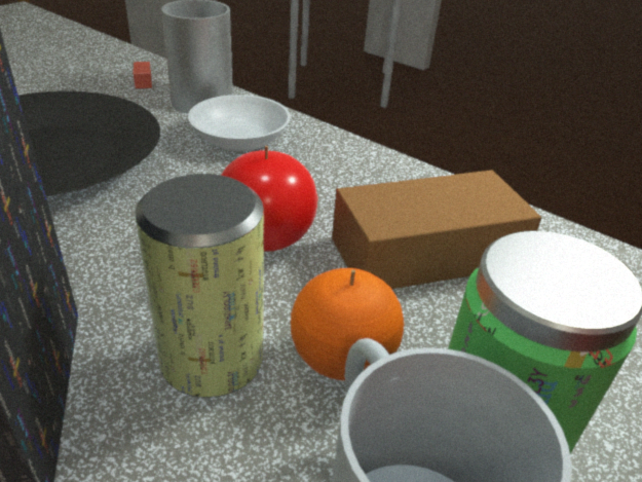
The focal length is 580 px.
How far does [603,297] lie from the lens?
0.876ft

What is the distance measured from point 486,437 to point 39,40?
82.3 cm

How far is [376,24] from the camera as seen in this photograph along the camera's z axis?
2782 mm

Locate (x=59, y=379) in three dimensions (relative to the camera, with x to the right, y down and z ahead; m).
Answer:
(-0.151, 0.080, 0.326)

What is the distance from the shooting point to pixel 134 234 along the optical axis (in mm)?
474

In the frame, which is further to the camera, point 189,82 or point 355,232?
point 189,82

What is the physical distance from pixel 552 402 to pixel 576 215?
1687 millimetres

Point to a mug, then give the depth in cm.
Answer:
(197, 51), 61.9 cm

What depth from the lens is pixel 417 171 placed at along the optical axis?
58.8cm

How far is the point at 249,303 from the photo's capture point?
12.41 inches

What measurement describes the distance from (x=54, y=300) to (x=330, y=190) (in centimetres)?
28.3

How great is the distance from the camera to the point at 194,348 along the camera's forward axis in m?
0.32

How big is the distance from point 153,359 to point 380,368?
17.8 centimetres

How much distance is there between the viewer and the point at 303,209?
0.43 m

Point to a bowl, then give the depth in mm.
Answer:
(239, 121), 640 mm

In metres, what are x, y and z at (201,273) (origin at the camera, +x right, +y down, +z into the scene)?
(-0.059, 0.016, 0.285)

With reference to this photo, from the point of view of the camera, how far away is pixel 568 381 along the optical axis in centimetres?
26.3

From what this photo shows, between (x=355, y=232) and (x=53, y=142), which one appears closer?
(x=355, y=232)

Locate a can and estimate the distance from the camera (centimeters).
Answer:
(204, 281), 28.8 centimeters
